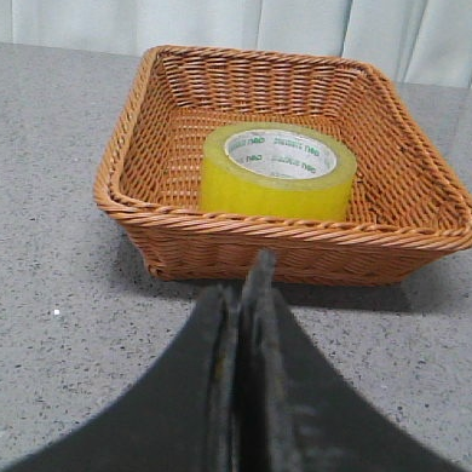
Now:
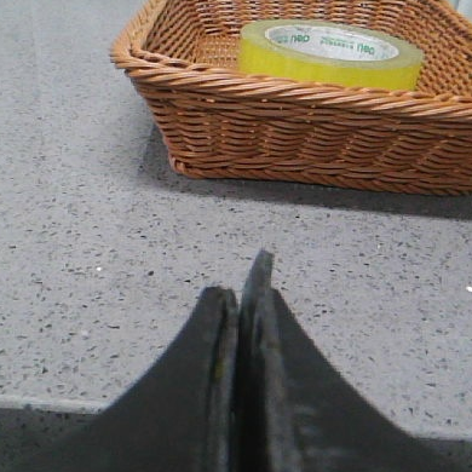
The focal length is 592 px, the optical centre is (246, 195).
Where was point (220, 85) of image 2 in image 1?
[184, 225]
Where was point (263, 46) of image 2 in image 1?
[221, 166]
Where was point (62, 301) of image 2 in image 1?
[59, 419]
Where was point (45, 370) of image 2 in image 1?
out of view
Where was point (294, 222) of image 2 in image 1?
hidden
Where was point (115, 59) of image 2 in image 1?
[98, 201]
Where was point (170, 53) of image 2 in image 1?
[144, 154]
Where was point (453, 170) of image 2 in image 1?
[377, 271]
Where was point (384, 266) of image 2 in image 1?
hidden
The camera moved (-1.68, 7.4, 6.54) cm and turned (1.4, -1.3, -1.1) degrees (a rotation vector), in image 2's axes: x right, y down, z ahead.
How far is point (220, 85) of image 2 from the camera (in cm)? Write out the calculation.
Match in image 1: (184, 225)
Lens distortion: small
With the camera's turn undone = (184, 225) rotated by (-1.4, 1.3, 1.1) degrees = (197, 238)
Parallax in y = 238 - 85 = 153 px
Pixels from centre = 238 - 195 = 43 px
Depth = (focal length * move down - pixels from centre * move ahead) / parallax = (592 * 7.4 - 43 * 6.54) / 153 = (4380.8 - 281.22) / 153 = 4099.58 / 153 = 26.8 cm
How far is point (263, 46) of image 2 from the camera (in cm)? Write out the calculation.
Match in image 1: (221, 166)
Lens distortion: small
With the camera's turn undone = (221, 166) rotated by (-1.4, 1.3, 1.1) degrees = (235, 180)
Parallax in y = 180 - 46 = 134 px
Pixels from centre = 180 - 195 = -15 px
Depth = (focal length * move down - pixels from centre * move ahead) / parallax = (592 * 7.4 - (-15) * 6.54) / 134 = (4380.8 - (-98.1)) / 134 = 4478.9 / 134 = 33.4 cm
